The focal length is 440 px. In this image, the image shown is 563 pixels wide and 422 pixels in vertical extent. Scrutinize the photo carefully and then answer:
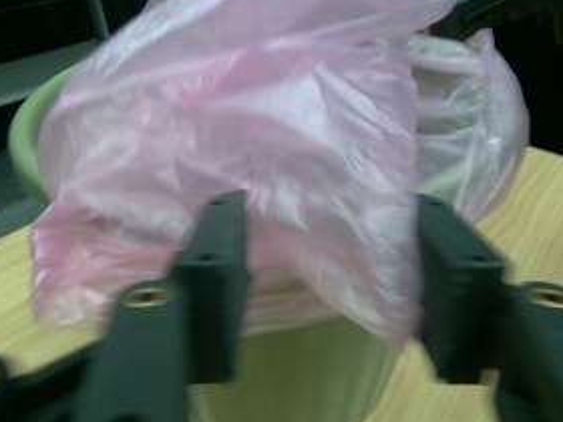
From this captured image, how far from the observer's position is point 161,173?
0.379 ft

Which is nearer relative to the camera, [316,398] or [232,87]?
[232,87]

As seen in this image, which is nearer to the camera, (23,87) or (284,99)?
(284,99)

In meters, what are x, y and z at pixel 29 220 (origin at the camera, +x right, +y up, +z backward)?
(-0.885, -0.032, -1.536)

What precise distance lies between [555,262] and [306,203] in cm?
37.4

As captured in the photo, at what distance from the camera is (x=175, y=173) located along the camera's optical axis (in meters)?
0.115

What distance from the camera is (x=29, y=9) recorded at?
1781mm

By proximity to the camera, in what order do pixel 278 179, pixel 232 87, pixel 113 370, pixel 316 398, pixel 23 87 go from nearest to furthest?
1. pixel 113 370
2. pixel 278 179
3. pixel 232 87
4. pixel 316 398
5. pixel 23 87

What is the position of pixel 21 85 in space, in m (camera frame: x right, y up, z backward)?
(-1.053, 0.509, -1.782)

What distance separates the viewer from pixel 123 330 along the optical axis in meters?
0.064

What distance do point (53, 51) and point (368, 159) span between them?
6.965 ft

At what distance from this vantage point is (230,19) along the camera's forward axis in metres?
0.147

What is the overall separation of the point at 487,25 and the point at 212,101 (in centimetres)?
21.1

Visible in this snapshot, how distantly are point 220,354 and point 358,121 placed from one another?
0.219ft

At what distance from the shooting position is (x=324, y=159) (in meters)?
0.102

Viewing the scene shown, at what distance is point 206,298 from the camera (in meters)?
0.078

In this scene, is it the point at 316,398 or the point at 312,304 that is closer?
the point at 312,304

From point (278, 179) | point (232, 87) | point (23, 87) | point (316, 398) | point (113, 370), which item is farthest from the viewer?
point (23, 87)

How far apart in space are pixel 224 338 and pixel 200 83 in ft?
0.256

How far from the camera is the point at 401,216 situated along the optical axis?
0.097m

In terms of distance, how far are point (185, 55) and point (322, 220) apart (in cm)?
8.0

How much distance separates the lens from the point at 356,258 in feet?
0.311

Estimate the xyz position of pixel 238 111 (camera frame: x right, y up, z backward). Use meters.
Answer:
(-0.011, 0.026, -0.116)
